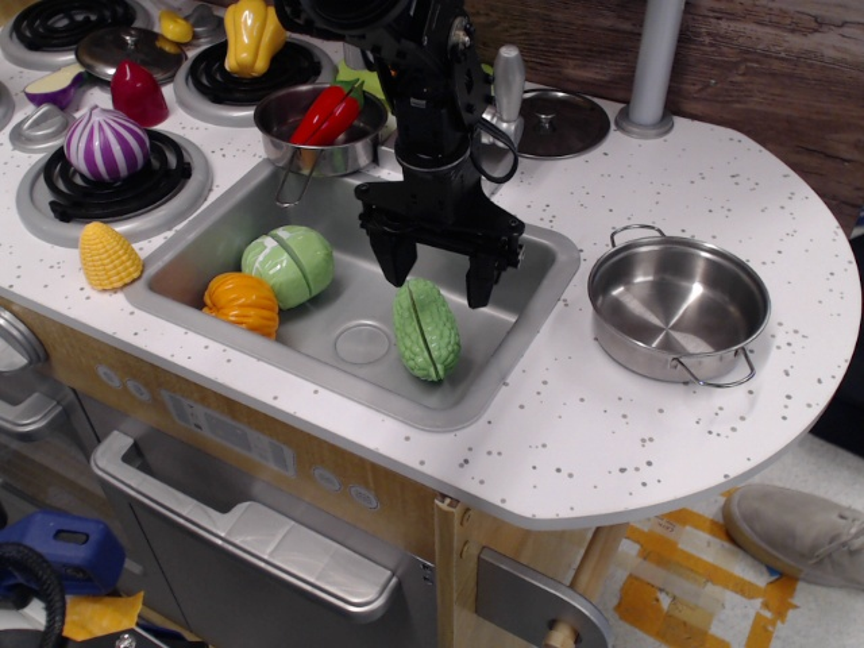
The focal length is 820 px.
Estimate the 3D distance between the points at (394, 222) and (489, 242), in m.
0.06
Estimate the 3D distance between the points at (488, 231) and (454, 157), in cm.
5.0
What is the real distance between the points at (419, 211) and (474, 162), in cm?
4.2
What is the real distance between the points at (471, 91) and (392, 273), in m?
0.14
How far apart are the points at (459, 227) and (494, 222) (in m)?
0.02
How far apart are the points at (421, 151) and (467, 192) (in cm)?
5.2
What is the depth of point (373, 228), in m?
0.48
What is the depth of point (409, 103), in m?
0.40
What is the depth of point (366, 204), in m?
0.48
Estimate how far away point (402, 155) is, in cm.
42.4
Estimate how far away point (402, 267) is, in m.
0.52
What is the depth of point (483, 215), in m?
0.46
